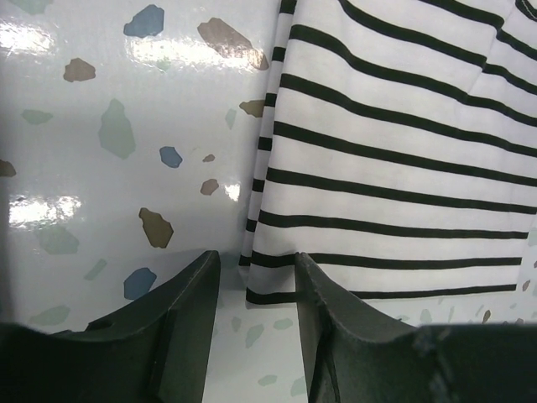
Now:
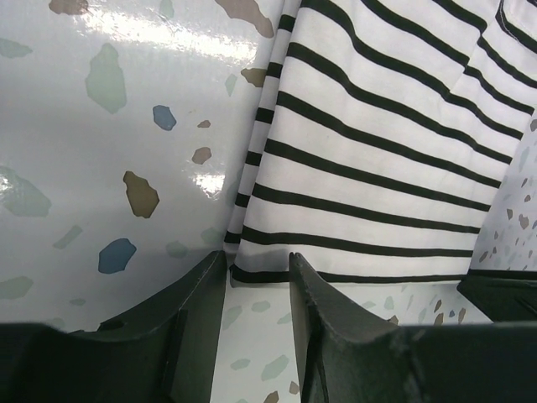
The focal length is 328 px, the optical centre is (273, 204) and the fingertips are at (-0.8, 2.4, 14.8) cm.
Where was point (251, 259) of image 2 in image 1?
[263, 282]
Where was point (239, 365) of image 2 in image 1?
[267, 381]
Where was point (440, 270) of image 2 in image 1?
[481, 281]
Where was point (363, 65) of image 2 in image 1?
[364, 82]
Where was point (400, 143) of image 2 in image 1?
[414, 154]
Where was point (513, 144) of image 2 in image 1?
out of view
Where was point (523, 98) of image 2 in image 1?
out of view
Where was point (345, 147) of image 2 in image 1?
[352, 165]
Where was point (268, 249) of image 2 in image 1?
[278, 271]
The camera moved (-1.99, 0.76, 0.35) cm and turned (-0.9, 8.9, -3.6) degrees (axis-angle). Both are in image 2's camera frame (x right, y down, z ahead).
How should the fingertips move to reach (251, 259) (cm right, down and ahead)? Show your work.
Match in image 1: (263, 282)
Lens distortion: small
With the camera's turn undone = (263, 282) rotated by (0.9, -8.9, 3.6) degrees = (207, 276)
Shift in x = 207 - 251 = -44 px
Pixels from centre = 207 - 273 = -66 px
Depth = (focal length · move right - pixels from centre · move ahead) / shift = (328 · (-1.99) - (-66) · 0.35) / (-44) = (-652.72 - (-23.1)) / (-44) = -629.62 / (-44) = 14.3 cm
Right of the camera = (x - centre x) · depth / focal length = (251 - 273) · 14.3 / 328 = -1.0 cm
Down from the camera = (y - centre y) · depth / focal length = (259 - 204) · 14.3 / 328 = 2.4 cm
Offset = (right, down, depth) - fingertips = (-1.0, 2.4, 14.3) - (-0.8, 2.4, 14.8) = (-0.2, 0.0, -0.5) cm
Between the fingers? yes
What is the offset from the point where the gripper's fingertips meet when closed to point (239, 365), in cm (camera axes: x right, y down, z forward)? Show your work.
Match in image 1: (267, 381)
Lens distortion: small
With the camera's turn undone = (267, 381) rotated by (0.9, -8.9, 3.6) degrees = (205, 375)
Shift in x = 205 - 239 = -34 px
Pixels from centre = 205 - 273 = -68 px
Depth = (focal length · move right - pixels from centre · move ahead) / shift = (328 · (-1.99) - (-68) · 0.35) / (-34) = (-652.72 - (-23.8)) / (-34) = -628.92 / (-34) = 18.5 cm
Right of the camera = (x - centre x) · depth / focal length = (239 - 273) · 18.5 / 328 = -1.9 cm
Down from the camera = (y - centre y) · depth / focal length = (365 - 204) · 18.5 / 328 = 9.1 cm
Offset = (right, down, depth) - fingertips = (-1.9, 9.1, 18.5) - (-0.8, 2.4, 14.8) = (-1.1, 6.7, 3.7) cm
Between the fingers? no
